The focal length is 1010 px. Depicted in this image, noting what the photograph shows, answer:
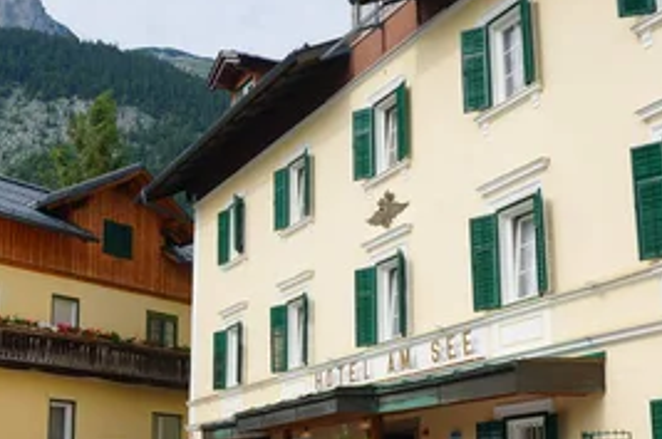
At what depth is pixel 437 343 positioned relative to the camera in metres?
16.8

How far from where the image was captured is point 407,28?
18883 mm

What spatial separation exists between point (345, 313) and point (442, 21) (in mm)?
5873

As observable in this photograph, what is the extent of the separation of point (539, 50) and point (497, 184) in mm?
2099

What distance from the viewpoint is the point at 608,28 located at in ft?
46.2

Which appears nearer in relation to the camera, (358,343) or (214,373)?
(358,343)

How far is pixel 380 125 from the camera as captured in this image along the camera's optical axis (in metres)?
19.6

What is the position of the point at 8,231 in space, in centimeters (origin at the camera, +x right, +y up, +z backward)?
(-1033, -42, -3271)

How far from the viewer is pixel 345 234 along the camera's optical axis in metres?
20.1

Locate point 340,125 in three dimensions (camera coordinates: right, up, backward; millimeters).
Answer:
(208, 1902, -20874)

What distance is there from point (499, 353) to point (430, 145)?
13.8 ft

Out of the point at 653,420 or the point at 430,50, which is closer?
the point at 653,420

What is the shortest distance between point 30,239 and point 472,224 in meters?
21.0

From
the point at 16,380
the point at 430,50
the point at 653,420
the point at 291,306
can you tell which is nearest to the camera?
the point at 653,420

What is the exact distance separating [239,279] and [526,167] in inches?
434

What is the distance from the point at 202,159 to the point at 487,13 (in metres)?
11.3

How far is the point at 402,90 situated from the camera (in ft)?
61.3

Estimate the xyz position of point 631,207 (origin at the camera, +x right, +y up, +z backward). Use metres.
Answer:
(3.94, 0.16, -13.29)

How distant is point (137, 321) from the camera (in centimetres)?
3608

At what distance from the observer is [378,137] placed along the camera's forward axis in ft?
64.2

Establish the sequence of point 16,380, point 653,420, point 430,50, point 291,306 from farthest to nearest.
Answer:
point 16,380 → point 291,306 → point 430,50 → point 653,420

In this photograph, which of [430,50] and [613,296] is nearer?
[613,296]

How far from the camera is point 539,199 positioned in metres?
14.8
